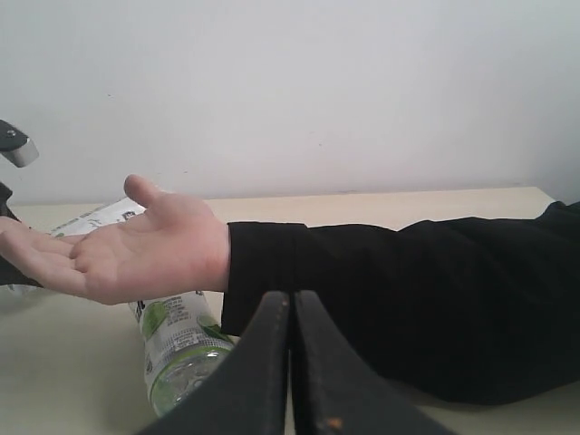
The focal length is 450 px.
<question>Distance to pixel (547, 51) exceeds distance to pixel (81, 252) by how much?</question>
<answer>330 millimeters</answer>
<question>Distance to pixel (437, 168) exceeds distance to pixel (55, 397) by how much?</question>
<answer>343 millimeters</answer>
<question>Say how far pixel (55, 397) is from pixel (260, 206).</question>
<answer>363 millimeters</answer>
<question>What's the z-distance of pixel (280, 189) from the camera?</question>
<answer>698 millimeters</answer>
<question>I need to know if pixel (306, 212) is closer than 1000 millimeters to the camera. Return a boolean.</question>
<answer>true</answer>
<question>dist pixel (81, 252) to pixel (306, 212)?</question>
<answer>384 millimeters</answer>
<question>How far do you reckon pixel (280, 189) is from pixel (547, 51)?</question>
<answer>418 millimeters</answer>
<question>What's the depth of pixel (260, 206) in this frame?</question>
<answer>656 millimeters</answer>
